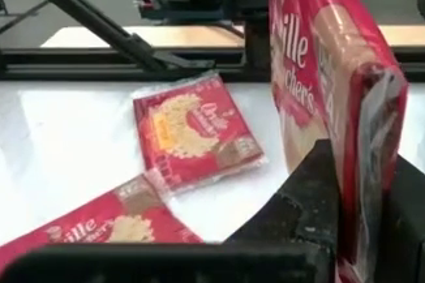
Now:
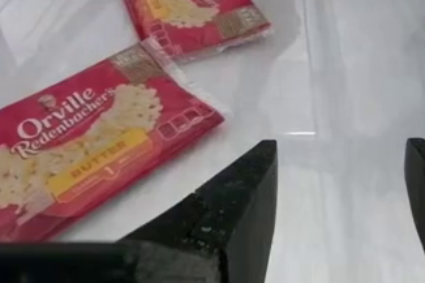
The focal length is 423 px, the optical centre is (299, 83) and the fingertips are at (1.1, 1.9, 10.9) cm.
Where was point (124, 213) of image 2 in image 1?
out of view
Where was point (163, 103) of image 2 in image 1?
[155, 235]
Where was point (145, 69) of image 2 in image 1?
[144, 200]
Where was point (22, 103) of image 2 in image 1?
[32, 235]
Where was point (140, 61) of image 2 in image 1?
[140, 193]
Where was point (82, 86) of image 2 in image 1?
[86, 218]
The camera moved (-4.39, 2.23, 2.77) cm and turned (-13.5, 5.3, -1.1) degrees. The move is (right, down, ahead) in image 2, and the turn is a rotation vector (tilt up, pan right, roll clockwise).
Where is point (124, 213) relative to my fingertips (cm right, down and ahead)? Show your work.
In image 1: out of view, so can't triangulate
Estimated depth ≈ 24.5 cm
Right of the camera = (x - centre x) * depth / focal length = (124 - 299) * 24.5 / 423 = -10.1 cm
Down from the camera = (y - centre y) * depth / focal length = (213 - 83) * 24.5 / 423 = 7.5 cm
From the fingertips = (right, down, depth) - fingertips = (-10.1, 7.5, 24.5) - (1.1, 1.9, 10.9) = (-11.2, 5.6, 13.6) cm
Between the fingers? no
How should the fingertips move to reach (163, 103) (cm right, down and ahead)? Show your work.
In image 1: (155, 235)
Lens distortion: small
With the camera's turn undone = (155, 235) rotated by (13.5, -5.3, 1.1) degrees = (117, 130)
Disparity in x = 117 - 163 = -46 px
Pixels from centre = 117 - 299 = -182 px
Depth = (focal length * move right - pixels from centre * move ahead) / disparity = (423 * (-4.39) - (-182) * 2.77) / (-46) = (-1856.97 - (-504.14)) / (-46) = -1352.83 / (-46) = 29.4 cm
Right of the camera = (x - centre x) * depth / focal length = (163 - 299) * 29.4 / 423 = -9.5 cm
Down from the camera = (y - centre y) * depth / focal length = (103 - 83) * 29.4 / 423 = 1.4 cm
From the fingertips = (right, down, depth) - fingertips = (-9.5, 1.4, 29.4) - (1.1, 1.9, 10.9) = (-10.6, -0.5, 18.5) cm
Between the fingers? no
